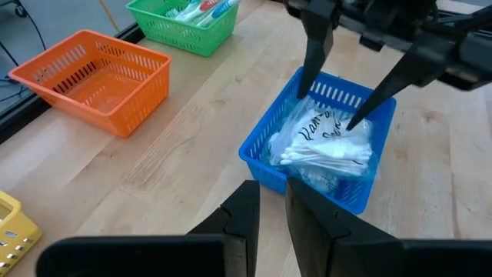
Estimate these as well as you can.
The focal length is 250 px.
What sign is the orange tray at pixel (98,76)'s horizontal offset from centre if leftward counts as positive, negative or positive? Positive.
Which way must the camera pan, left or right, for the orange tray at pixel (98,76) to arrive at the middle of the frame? Left.
